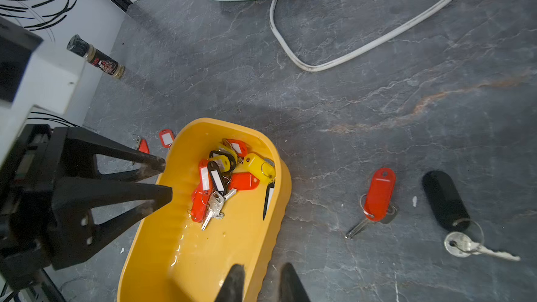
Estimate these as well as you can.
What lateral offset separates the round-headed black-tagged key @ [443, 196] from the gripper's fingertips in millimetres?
Right 154 mm.

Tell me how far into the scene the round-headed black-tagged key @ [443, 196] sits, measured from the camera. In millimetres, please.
174 mm.

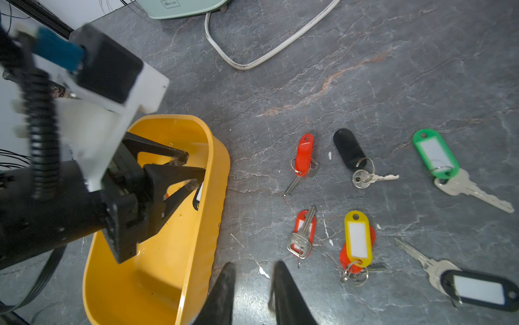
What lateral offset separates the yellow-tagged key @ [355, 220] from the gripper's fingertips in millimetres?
Right 103 mm.

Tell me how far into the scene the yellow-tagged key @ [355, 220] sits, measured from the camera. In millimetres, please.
186 mm.

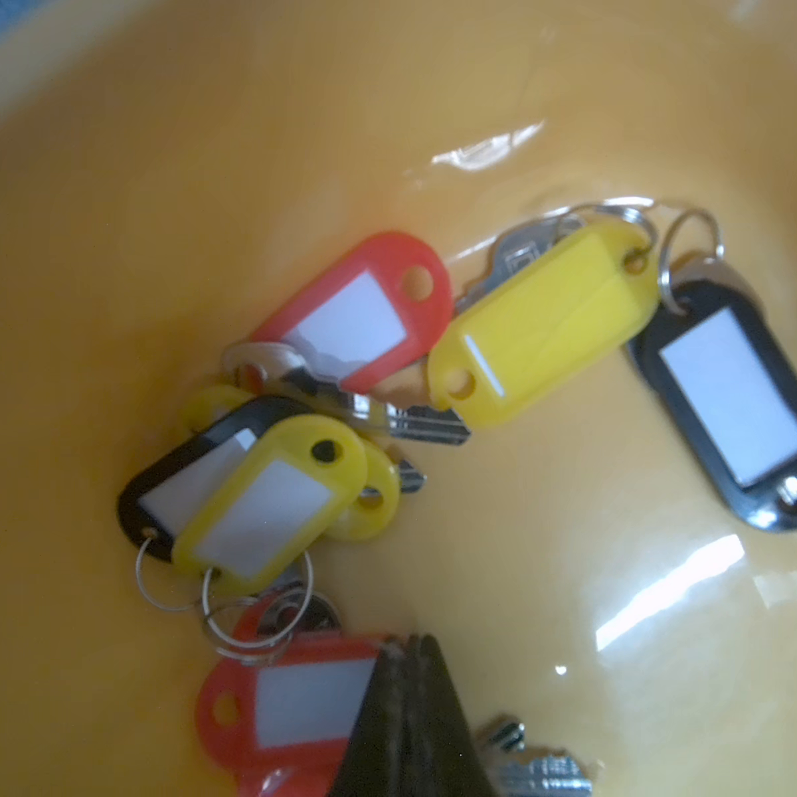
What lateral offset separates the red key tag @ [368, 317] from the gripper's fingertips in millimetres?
Left 7 mm.

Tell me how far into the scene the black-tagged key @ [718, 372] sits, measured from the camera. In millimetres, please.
82 mm.

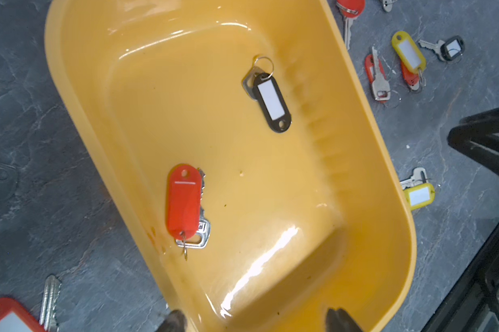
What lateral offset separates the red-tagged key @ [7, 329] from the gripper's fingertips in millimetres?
Left 140 mm.

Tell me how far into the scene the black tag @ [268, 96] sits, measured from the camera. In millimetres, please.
223 mm.

